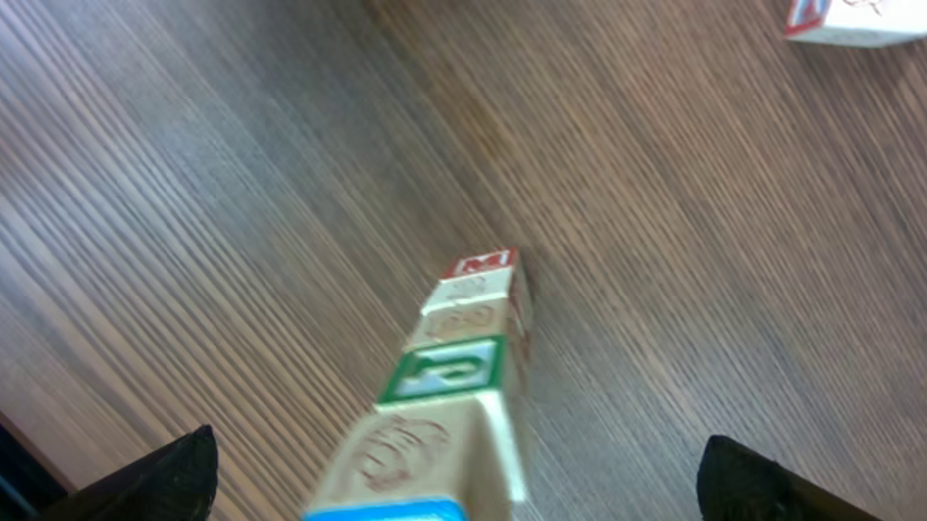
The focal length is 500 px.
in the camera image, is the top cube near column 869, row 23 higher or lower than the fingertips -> higher
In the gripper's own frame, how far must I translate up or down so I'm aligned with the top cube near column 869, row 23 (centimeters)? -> up: 7.8 cm
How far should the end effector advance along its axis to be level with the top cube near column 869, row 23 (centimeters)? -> roughly 9.7 cm
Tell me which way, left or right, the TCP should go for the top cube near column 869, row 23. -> right
